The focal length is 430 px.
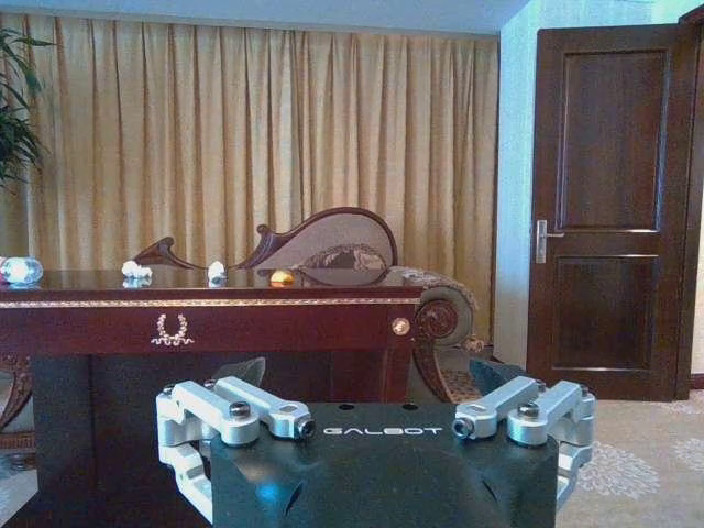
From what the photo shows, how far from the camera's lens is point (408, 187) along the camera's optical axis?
3220mm

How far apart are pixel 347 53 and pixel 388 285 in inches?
102.38

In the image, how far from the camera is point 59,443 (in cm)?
137.4

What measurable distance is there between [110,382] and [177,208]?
1.876 metres

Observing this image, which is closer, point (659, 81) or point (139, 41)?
point (659, 81)

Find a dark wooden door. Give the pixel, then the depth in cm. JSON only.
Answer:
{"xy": [611, 208], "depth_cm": 231.0}

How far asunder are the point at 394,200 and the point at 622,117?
1.489 metres

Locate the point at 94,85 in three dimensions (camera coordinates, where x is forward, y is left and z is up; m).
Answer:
(2.902, 1.724, 1.237)

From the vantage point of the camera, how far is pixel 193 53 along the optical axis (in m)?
2.962

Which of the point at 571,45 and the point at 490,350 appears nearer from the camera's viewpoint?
the point at 571,45

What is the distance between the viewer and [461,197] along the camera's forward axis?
3.291m

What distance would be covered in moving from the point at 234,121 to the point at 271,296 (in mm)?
2373

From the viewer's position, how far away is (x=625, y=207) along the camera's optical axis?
2.302 metres

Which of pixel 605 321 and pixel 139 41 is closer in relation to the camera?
pixel 605 321

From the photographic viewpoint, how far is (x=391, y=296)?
3.411ft

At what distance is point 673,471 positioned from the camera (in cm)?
168.3

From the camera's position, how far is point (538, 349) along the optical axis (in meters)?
2.421

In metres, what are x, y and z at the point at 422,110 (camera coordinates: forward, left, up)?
(3.192, -0.561, 1.163)
